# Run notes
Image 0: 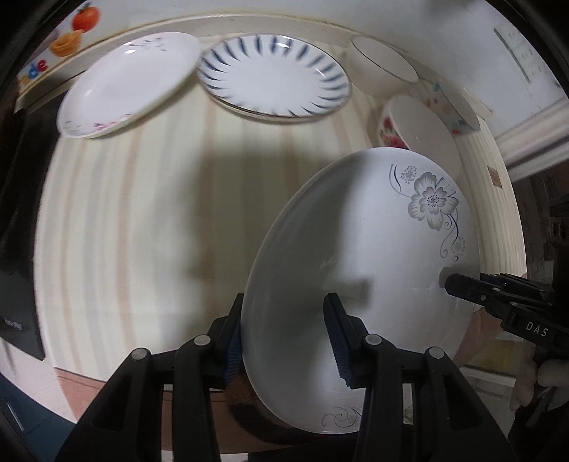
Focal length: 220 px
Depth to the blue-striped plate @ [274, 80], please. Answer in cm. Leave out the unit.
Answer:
19.9
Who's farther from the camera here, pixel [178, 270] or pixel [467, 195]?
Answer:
pixel [467, 195]
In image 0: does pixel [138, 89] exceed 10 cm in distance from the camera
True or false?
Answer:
true
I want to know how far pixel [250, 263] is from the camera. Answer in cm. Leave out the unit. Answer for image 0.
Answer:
16.7
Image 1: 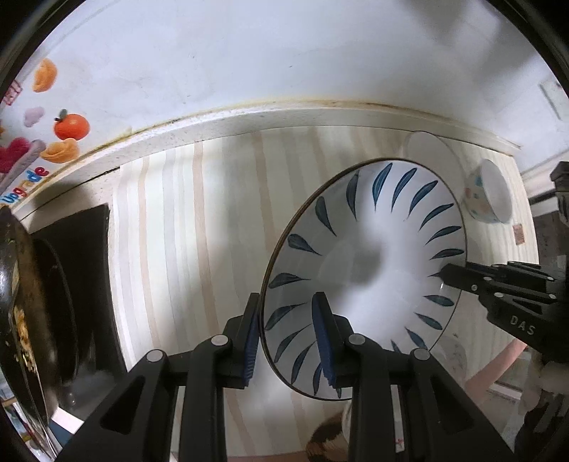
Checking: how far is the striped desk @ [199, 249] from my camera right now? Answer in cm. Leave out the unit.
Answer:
25.8
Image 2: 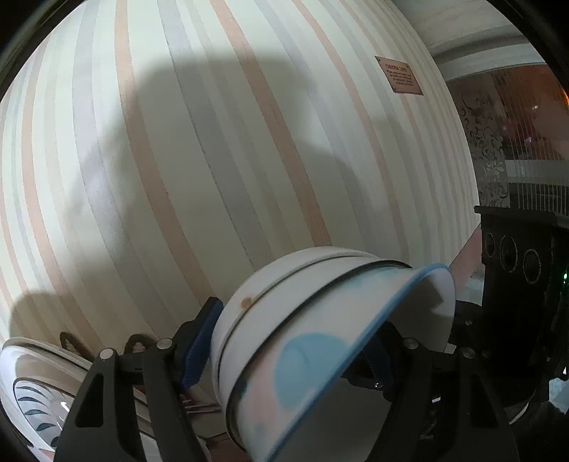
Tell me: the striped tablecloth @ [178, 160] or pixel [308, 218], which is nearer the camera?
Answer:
striped tablecloth @ [178, 160]
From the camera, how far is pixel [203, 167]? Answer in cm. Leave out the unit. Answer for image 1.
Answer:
27.2
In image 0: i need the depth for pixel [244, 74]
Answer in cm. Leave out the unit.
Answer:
19.2
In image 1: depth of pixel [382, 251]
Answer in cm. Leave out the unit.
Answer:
15.7
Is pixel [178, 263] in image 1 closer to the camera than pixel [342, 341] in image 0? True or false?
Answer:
false
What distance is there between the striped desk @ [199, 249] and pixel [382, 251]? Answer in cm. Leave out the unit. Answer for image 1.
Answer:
20.9
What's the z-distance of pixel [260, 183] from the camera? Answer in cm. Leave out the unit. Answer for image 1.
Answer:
27.5
